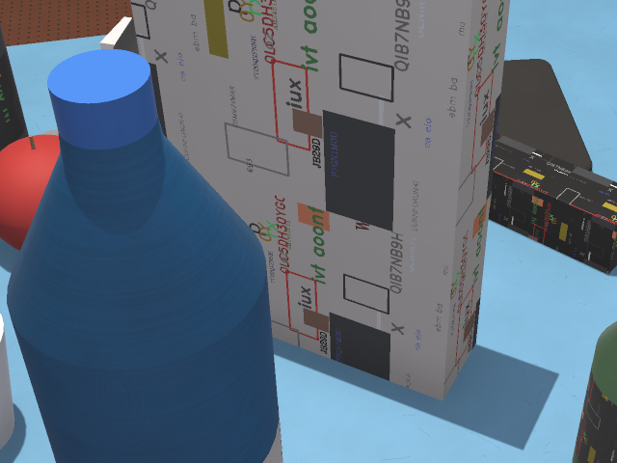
Looking at pixel x=311, y=281 and the bottle at x=140, y=289, the camera sits closer to the bottle at x=140, y=289.
In camera coordinates, pixel x=581, y=294 has a depth of 66.6 cm.
From the viewpoint of this photo, pixel x=402, y=365 is 60.0 cm away.
Pixel x=342, y=18 has a depth from the camera of 47.4 cm.
The camera sees pixel x=476, y=165 at a depth of 51.7 cm.
The distance from the camera to pixel x=525, y=72 is 85.9 cm.
